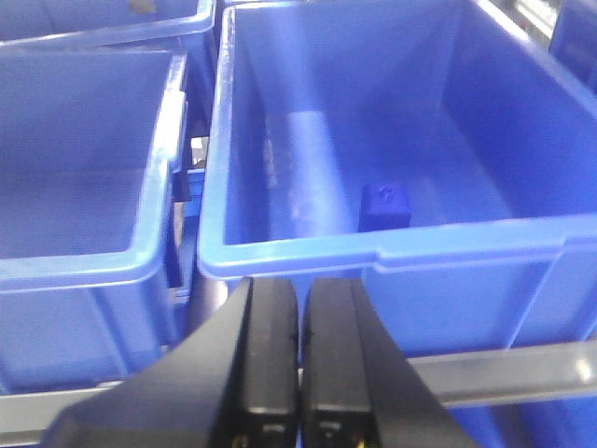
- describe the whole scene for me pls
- Several blue open-top bins sit side by side, with grey metal strips running along in front of them. The bin in the middle holds one small blue block near its front wall, and the part of the left bin that's visible looks empty. Dark gripper fingers poke in at the bottom edge of the frame.
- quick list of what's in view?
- blue bins, small blue block, dark gripper, metal rails
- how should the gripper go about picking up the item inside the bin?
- from above, clear of the bin walls
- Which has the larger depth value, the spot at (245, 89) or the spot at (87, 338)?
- The spot at (245, 89).
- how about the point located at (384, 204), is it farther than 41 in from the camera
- No.
